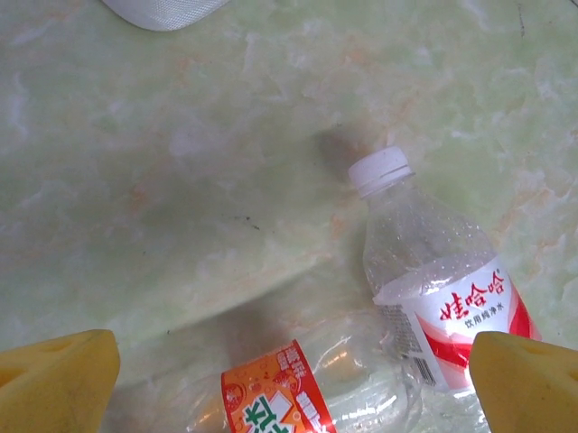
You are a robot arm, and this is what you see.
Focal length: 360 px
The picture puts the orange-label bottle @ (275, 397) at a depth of 15.3 centimeters.
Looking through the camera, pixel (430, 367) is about 16.8 centimeters away.
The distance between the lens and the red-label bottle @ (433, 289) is 16.4 centimeters.
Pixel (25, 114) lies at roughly 20.9 centimeters from the camera.
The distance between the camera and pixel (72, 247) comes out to 20.3 centimeters.
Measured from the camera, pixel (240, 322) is 20.8 centimeters away.
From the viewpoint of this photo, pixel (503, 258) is 23.3 centimeters away.
